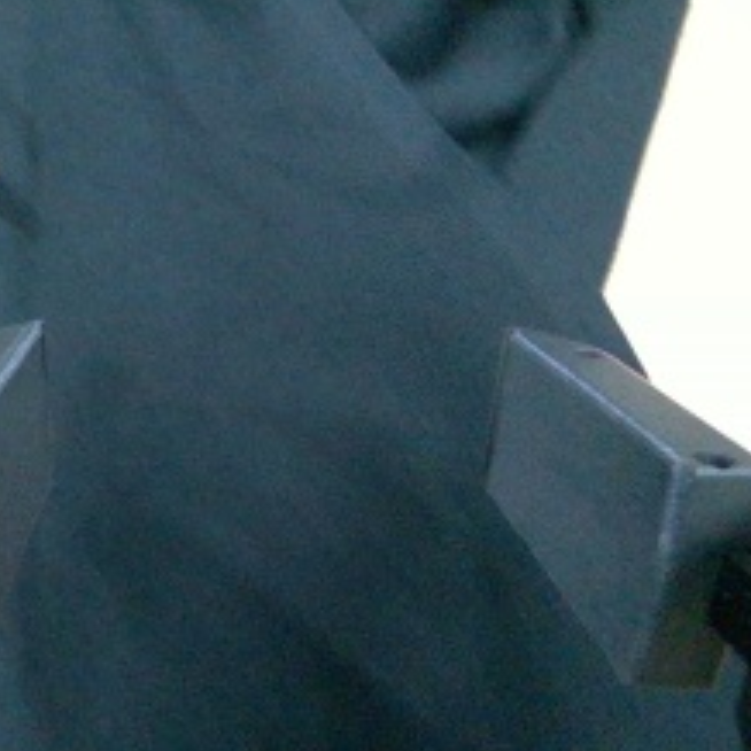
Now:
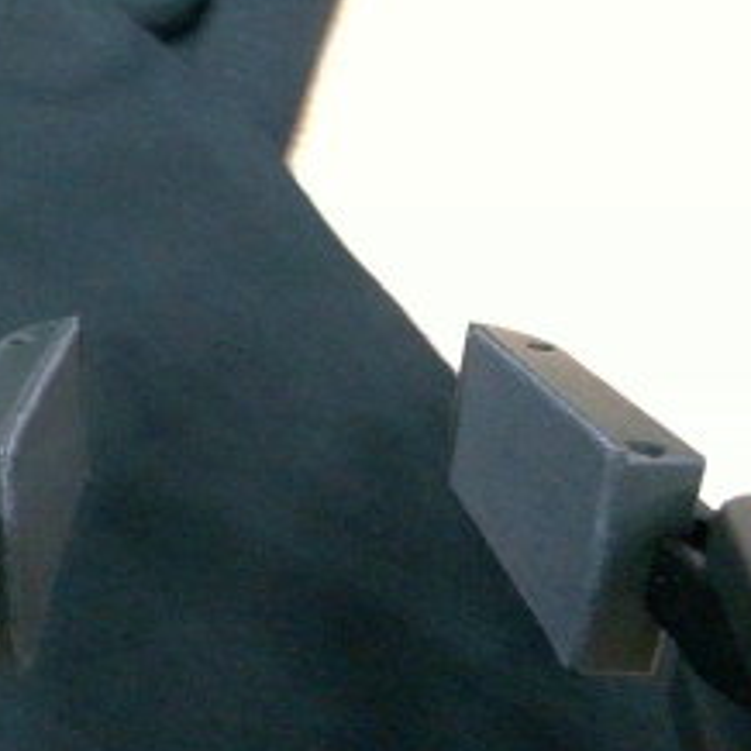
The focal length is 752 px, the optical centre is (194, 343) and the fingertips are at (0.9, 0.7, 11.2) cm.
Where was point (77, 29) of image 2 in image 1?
[378, 130]
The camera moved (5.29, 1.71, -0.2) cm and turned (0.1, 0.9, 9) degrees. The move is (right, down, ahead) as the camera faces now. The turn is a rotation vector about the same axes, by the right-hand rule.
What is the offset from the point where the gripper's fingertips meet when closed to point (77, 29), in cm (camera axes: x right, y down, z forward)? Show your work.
Match in image 1: (378, 130)
Lens distortion: small
Corrected for the turn = (378, 130) rotated by (-0.1, -0.9, -9) degrees = (330, 107)
Parallax in x = 330 - 77 = 253 px
Pixels from centre = 330 - 194 = 136 px
Depth = (focal length × move right - pixels from centre × move ahead) / parallax = (752 × 5.29 - 136 × (-0.2)) / 253 = (3978.08 - (-27.2)) / 253 = 4005.28 / 253 = 15.8 cm
Right of the camera = (x - centre x) × depth / focal length = (77 - 194) × 15.8 / 752 = -2.5 cm
Down from the camera = (y - centre y) × depth / focal length = (29 - 343) × 15.8 / 752 = -6.6 cm
Offset = (right, down, depth) - fingertips = (-2.5, -6.6, 15.8) - (0.9, 0.7, 11.2) = (-3.4, -7.3, 4.6) cm
Would the fingertips close on that exact spot? no
